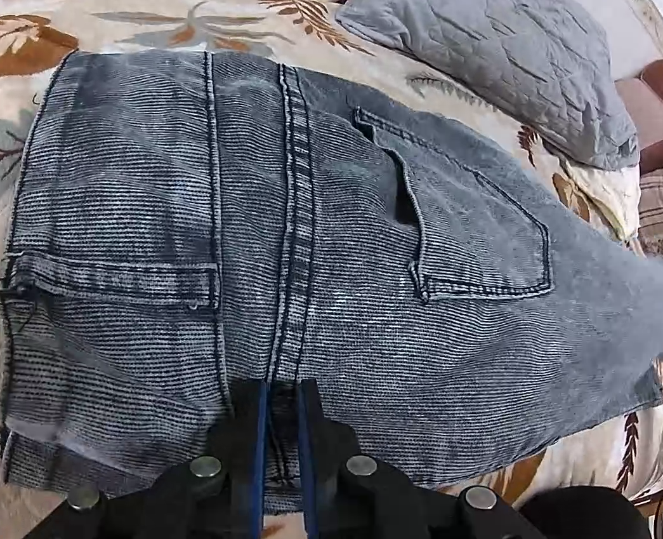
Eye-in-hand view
<question>The point at (157, 337) is less than 70 mm from camera, true?</question>
<answer>no</answer>
<question>The grey quilted pillow at (486, 27) is less than 300 mm from camera, true?</question>
<answer>no</answer>
<question>The point at (544, 64) is less than 370 mm from camera, true?</question>
<answer>no</answer>
